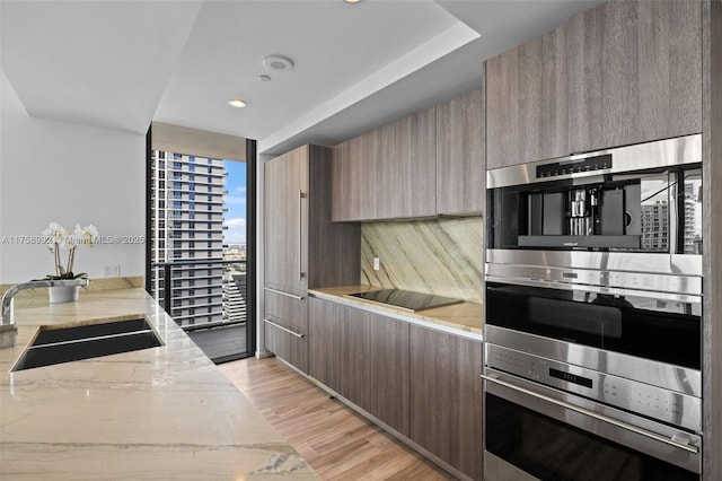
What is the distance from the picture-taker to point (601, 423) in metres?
1.37

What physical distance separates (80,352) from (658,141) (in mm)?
2585

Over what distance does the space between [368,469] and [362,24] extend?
94.1 inches

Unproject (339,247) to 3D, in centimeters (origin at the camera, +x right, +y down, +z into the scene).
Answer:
(-20, 7, 335)

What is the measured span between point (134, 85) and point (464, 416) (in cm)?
255

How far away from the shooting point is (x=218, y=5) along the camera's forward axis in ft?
5.42

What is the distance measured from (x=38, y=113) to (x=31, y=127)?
0.16 m

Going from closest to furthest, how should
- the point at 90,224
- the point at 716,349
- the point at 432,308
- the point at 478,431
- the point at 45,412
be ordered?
the point at 45,412 → the point at 716,349 → the point at 478,431 → the point at 432,308 → the point at 90,224

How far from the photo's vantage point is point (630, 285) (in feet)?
4.29

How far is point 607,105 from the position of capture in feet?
4.46

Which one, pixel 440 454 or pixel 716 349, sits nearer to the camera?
pixel 716 349

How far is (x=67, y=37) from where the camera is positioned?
1564 millimetres

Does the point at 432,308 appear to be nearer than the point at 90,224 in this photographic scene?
Yes

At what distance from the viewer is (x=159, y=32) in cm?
153

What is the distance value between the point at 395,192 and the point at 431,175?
1.15 feet

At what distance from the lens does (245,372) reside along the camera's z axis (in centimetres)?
357

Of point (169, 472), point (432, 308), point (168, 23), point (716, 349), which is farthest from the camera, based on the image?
point (432, 308)

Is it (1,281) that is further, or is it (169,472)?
(1,281)

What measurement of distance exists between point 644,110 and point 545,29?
653mm

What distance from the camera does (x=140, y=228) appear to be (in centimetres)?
304

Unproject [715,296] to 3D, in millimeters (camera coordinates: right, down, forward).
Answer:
(1128, 178, 1159)

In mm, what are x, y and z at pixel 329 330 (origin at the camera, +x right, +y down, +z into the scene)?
(-248, 716, 2912)

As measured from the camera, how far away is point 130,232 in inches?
118
